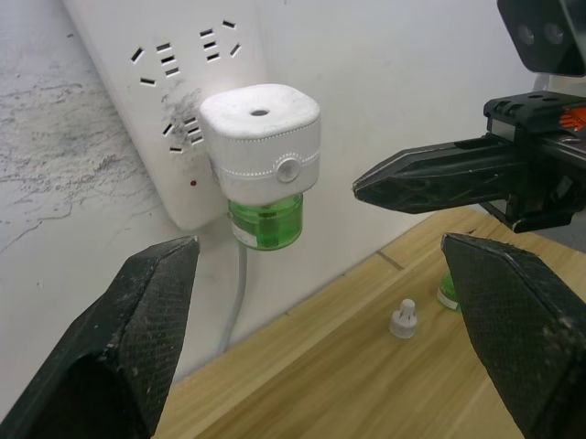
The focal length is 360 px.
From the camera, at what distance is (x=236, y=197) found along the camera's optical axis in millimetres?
173

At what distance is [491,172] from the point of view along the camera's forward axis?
145 millimetres

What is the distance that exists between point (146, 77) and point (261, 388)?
0.896 ft

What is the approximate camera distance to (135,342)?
0.063 metres

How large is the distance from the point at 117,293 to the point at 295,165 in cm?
11.0

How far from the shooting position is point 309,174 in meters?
0.175

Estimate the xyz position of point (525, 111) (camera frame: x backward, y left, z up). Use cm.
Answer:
(-13.9, -9.3, 4.3)

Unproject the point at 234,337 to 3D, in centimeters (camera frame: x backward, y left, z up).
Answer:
(-35.9, 5.5, -12.0)

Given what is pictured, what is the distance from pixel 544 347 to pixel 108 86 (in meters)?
0.187

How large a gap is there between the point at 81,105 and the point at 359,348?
31.1 cm

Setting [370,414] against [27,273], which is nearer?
[27,273]

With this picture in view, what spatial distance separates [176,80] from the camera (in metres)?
0.179

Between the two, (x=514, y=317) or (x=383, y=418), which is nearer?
(x=514, y=317)

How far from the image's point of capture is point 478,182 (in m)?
0.148

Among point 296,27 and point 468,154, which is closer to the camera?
point 468,154

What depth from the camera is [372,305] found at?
399 millimetres

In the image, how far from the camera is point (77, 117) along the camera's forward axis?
18.3 centimetres

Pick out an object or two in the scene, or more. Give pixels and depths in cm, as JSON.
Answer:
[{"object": "small white cap", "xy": [404, 317], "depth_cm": 35.7}]
